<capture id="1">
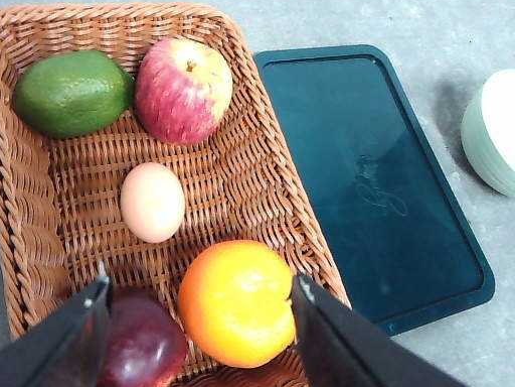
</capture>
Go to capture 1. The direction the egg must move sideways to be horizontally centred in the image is right.
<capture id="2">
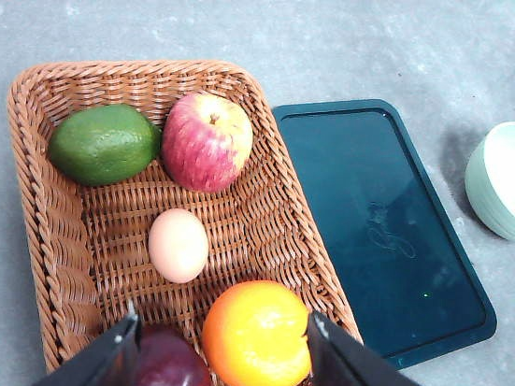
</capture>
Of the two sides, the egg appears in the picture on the left.
